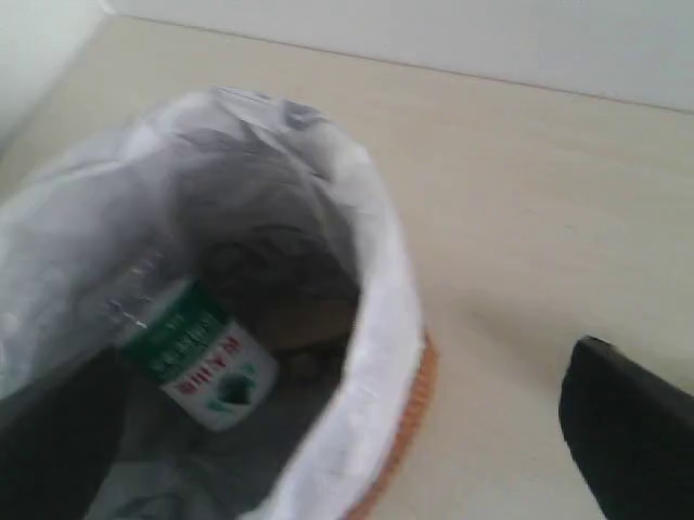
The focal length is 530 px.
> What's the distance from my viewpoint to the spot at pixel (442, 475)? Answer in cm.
Around 39.4 centimetres.
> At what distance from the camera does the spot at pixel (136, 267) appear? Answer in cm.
Around 36.1 centimetres.
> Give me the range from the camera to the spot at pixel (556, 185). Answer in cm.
Around 46.3 centimetres.
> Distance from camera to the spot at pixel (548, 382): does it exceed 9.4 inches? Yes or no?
Yes.
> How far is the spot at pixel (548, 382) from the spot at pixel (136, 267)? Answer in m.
Around 0.306 metres.
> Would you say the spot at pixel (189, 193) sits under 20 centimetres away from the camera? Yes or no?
No.
